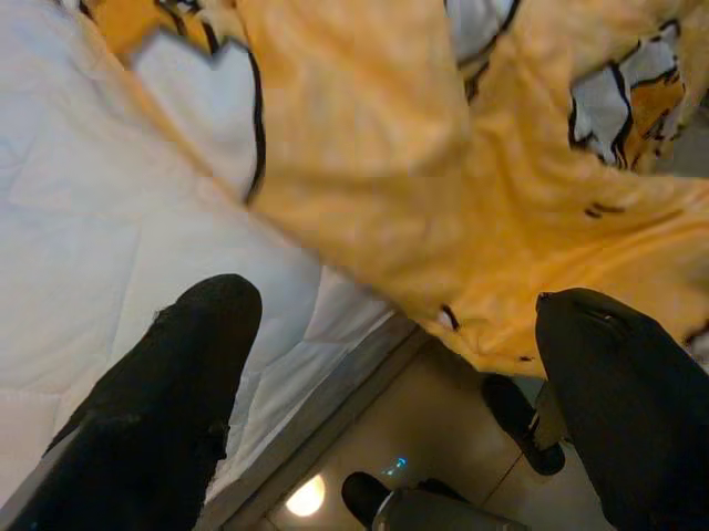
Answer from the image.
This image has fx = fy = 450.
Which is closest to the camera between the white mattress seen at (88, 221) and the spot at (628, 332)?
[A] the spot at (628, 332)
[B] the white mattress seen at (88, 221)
A
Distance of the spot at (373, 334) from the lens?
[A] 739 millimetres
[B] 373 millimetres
B
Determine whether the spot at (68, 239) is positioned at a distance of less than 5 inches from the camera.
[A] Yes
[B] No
B
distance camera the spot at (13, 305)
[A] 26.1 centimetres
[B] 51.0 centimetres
A
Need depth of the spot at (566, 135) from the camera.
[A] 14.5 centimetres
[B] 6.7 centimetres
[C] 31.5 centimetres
C
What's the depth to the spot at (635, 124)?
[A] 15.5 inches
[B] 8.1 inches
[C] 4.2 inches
A
